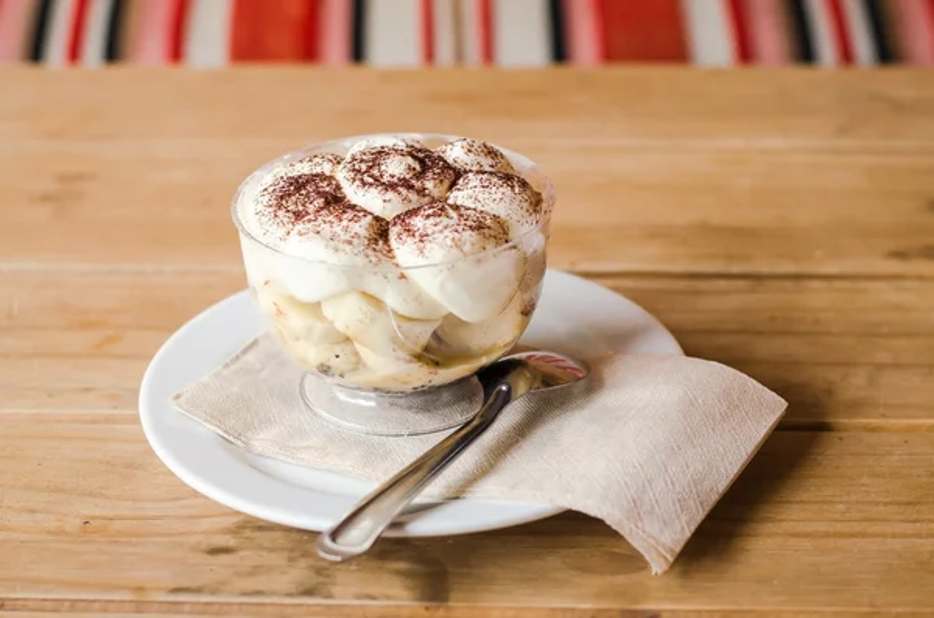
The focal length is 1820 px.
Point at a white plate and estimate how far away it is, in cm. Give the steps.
Position in the image: (327, 491)
Edges: (154, 449), (677, 351)
Apparent size = √((677 − 154)² + (449 − 351)²) = 532 px
Actual size ≈ 16.5 cm
Distance from the camera = focal length × actual size ÷ apparent size = 1820 × 16.5 ÷ 532 = 56.4 cm
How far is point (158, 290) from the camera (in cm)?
67.8
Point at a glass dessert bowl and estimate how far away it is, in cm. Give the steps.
Position in the image: (394, 271)
Edges: (279, 343), (547, 178)
Apparent size = √((547 − 279)² + (343 − 178)²) = 315 px
Actual size ≈ 9.5 cm
Distance from the camera = focal length × actual size ÷ apparent size = 1820 × 9.5 ÷ 315 = 54.9 cm
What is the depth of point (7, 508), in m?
0.54
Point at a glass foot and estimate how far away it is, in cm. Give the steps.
Position in the image: (393, 407)
Edges: (305, 405), (478, 408)
Apparent size = √((478 − 305)² + (408 − 405)²) = 173 px
Actual size ≈ 5.4 cm
Distance from the camera = focal length × actual size ÷ apparent size = 1820 × 5.4 ÷ 173 = 56.8 cm
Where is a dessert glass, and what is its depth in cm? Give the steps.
Position in the image: (394, 315)
Edges: (266, 324), (534, 305)
Apparent size = √((534 − 266)² + (324 − 305)²) = 269 px
Actual size ≈ 8.1 cm
Distance from the camera = focal length × actual size ÷ apparent size = 1820 × 8.1 ÷ 269 = 54.8 cm
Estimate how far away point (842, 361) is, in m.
0.62
